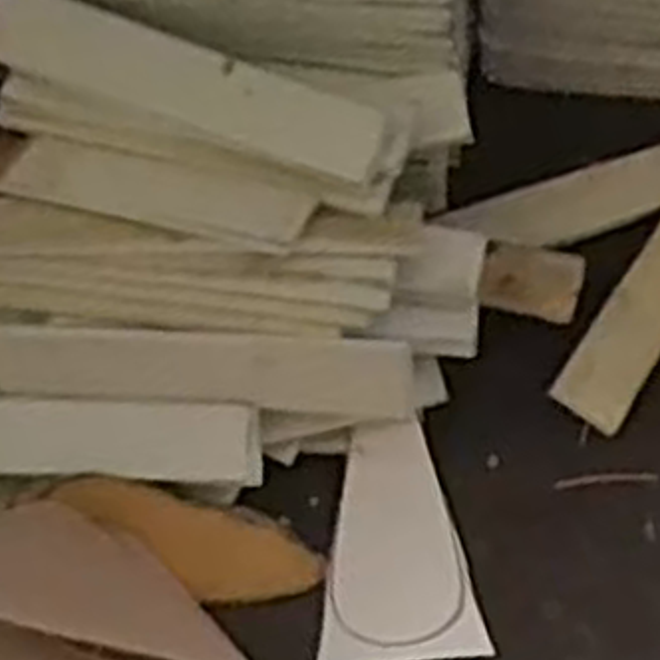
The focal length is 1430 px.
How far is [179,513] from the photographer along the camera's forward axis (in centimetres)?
36.0

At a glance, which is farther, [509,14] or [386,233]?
[509,14]

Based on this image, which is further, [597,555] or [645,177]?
[645,177]

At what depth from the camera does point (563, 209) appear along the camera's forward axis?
40.5 cm

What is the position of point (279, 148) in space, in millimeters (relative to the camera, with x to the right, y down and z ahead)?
(-12, -45, 366)

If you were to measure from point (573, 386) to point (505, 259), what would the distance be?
1.56 inches

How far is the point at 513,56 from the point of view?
0.430 meters

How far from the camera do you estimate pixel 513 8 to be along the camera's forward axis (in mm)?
415

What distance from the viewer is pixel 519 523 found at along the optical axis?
364 mm

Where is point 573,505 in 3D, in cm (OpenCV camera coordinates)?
(6.3, 4.5, 36.6)

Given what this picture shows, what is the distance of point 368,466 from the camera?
37.3 cm

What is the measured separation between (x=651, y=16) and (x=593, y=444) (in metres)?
0.124

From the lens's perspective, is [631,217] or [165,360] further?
[631,217]

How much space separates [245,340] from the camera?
35.8 centimetres

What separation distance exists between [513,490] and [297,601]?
0.063 metres

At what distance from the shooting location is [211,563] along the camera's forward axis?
357mm

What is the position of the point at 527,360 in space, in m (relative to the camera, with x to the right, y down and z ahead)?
(0.053, 0.008, 0.383)

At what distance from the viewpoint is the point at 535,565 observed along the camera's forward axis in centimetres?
35.8

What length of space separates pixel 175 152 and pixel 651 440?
0.472 feet

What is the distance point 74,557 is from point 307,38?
148 mm

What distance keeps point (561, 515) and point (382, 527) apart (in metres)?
0.047
